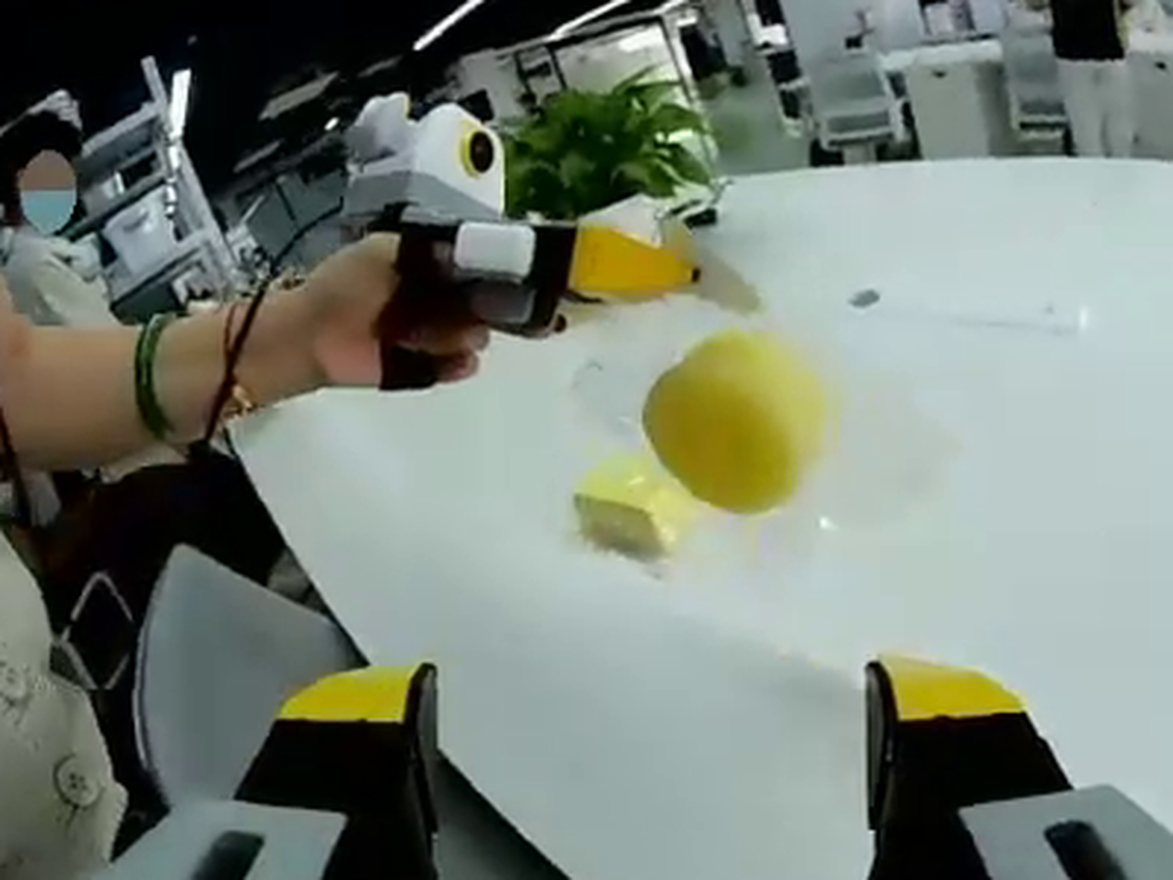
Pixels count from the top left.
Query: If depth is the z coordinate along the optical axis, pointing away from the lens, is the depth of the plant at (x=590, y=151) higher than that of the round yellow block at (x=740, y=409)? Return JSON.
Result: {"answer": "yes"}
Query: A time-of-flight sensor at the camera times light round trips. Which gives the longer round trip: the plant at (x=590, y=151) or the round yellow block at (x=740, y=409)? Return JSON.
Result: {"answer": "the plant"}
Query: Turn the image a quarter turn anticlockwise: which of the round yellow block at (x=740, y=409) or the plant at (x=590, y=151) is then nearer the left-hand edge? Return JSON.
Result: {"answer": "the plant"}
